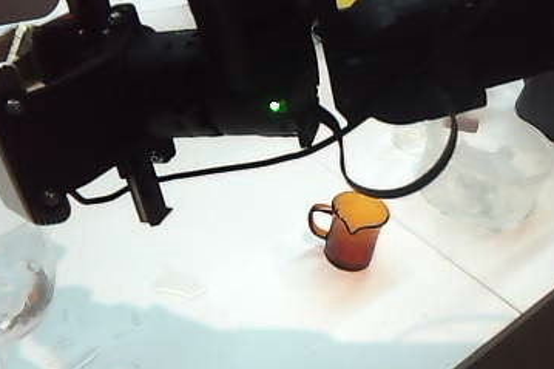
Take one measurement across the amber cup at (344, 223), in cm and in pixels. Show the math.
Real size ~ 7.3 cm
Edge pixels: (329, 260), (357, 193)
Size in pixels = sqrt((357 - 329)**2 + (260 - 193)**2) = 73 px
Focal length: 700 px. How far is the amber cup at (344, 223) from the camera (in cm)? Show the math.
Distance = focal length * real size / size in pixels = 700 * 7.3 / 73 = 70.0 cm
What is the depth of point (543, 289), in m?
0.756
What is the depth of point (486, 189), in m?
0.785
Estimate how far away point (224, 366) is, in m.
0.590
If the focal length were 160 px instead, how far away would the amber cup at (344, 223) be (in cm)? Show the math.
Distance = focal length * real size / size in pixels = 160 * 7.3 / 73 = 16.0 cm
